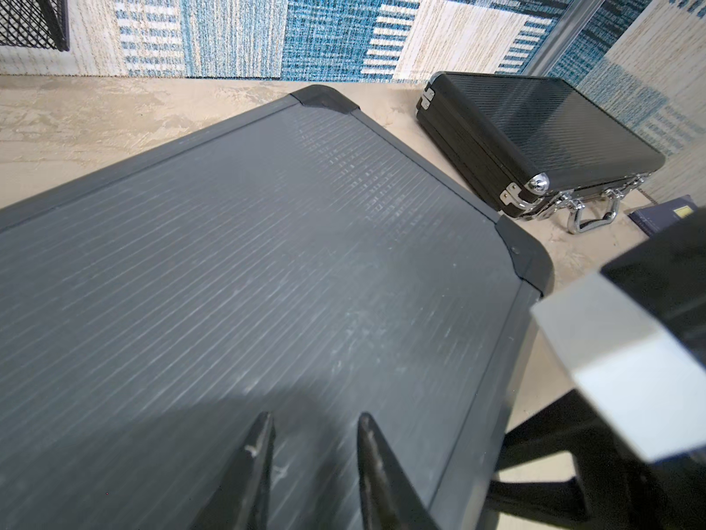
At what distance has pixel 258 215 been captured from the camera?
162 millimetres

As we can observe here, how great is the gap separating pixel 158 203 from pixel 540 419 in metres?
0.209

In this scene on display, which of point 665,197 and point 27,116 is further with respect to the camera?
point 665,197

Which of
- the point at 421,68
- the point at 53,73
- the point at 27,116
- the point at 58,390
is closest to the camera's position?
the point at 58,390

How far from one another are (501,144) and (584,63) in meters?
0.466

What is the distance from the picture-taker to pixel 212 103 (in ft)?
0.998

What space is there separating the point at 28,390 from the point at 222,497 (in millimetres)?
90

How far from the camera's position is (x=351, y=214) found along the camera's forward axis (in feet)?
0.617

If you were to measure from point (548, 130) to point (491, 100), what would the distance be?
0.073 m

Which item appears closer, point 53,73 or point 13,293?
point 13,293

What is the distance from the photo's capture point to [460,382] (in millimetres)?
148

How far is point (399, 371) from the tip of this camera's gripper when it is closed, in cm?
5.4

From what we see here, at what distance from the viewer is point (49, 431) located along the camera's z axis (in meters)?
0.087

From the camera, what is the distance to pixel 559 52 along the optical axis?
0.647m

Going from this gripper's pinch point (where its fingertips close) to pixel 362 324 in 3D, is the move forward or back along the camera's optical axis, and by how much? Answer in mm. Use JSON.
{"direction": "forward", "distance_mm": 49}

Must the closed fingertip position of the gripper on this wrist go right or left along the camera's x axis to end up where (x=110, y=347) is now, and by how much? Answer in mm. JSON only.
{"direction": "left", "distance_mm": 83}

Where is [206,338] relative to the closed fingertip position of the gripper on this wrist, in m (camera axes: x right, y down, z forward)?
(-0.050, -0.019, 0.022)

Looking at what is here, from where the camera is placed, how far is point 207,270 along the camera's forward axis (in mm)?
134

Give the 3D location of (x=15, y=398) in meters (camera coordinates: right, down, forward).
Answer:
(-0.115, 0.043, 0.088)

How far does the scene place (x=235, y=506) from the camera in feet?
0.193

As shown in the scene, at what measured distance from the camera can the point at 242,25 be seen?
0.349 meters

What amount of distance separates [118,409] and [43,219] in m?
0.097

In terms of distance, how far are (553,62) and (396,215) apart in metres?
0.697

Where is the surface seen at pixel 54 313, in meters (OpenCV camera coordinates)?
(-0.120, 0.018, 0.105)

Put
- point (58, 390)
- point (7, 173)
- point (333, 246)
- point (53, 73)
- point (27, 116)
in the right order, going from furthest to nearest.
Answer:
1. point (53, 73)
2. point (27, 116)
3. point (7, 173)
4. point (333, 246)
5. point (58, 390)

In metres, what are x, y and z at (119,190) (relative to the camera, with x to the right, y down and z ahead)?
(-0.127, -0.038, 0.146)

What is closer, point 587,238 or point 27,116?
point 27,116
